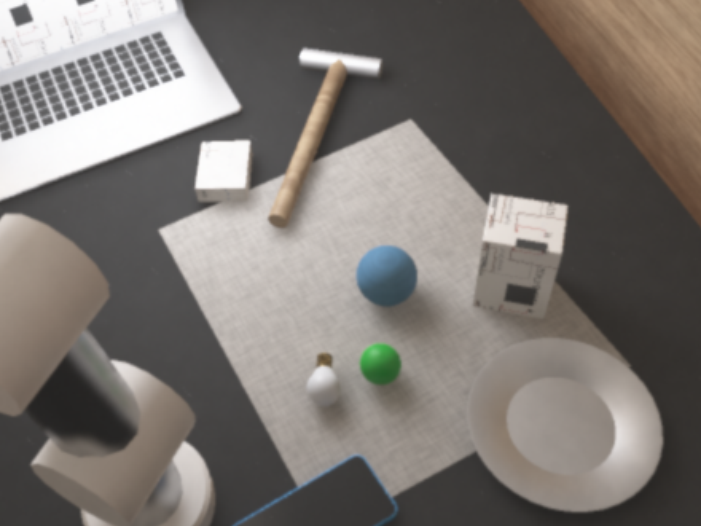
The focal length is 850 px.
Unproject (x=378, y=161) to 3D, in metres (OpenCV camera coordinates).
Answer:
(0.035, -0.127, 1.071)

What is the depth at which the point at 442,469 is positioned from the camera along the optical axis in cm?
83.1

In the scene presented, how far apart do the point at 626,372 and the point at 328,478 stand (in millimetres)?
317

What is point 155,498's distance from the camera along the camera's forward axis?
28.61 inches

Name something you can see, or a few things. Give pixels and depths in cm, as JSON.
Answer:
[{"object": "hammer", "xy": [317, 121], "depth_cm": 108.1}, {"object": "plate", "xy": [564, 424], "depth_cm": 85.1}, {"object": "laptop", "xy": [59, 34], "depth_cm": 117.7}, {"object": "ball", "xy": [386, 276], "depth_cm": 89.3}]

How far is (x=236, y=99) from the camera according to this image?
113.2 centimetres

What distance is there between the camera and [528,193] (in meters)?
1.03

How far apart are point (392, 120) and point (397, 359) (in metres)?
0.38

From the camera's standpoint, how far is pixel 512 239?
0.84m

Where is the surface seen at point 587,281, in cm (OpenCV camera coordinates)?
(26.0, 2.0, 95.6)

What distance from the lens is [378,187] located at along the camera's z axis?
1.05 meters

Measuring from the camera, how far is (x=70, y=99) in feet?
3.74

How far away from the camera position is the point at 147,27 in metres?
1.23

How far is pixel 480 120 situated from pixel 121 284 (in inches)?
19.71

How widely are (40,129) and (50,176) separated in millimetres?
90
